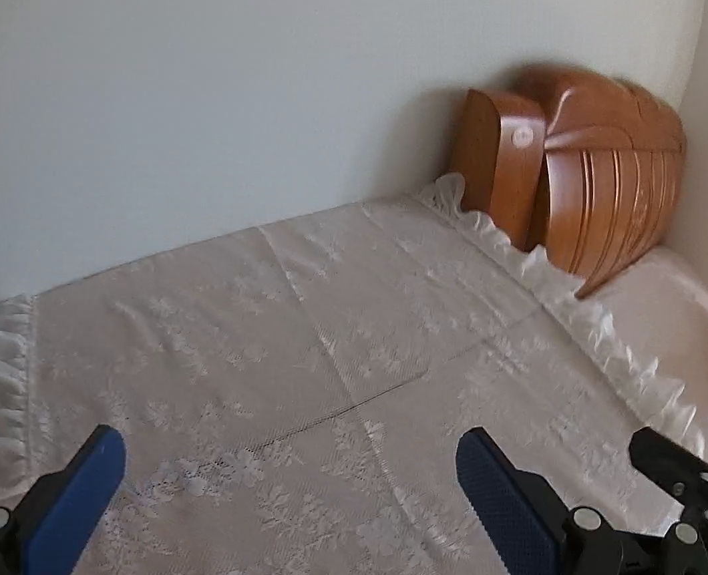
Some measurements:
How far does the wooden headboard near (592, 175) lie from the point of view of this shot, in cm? The wooden headboard near (592, 175) sits about 72.4 centimeters away.
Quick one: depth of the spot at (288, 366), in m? Maybe 0.366 meters.
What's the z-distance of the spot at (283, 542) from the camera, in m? That's 0.248 meters.
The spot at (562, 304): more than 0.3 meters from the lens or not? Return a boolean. true
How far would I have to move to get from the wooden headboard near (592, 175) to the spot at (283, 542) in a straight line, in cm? That's roughly 83.1 centimeters.
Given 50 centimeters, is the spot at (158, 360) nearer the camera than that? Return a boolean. true
